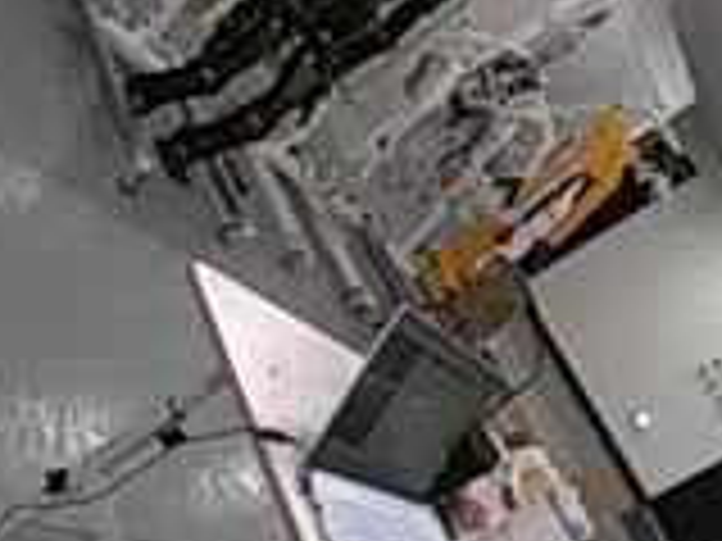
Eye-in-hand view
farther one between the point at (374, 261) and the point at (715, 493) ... the point at (715, 493)
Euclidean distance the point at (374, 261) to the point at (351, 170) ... 1.7 feet
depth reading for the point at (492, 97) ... 14.5 feet
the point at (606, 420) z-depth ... 25.4 feet
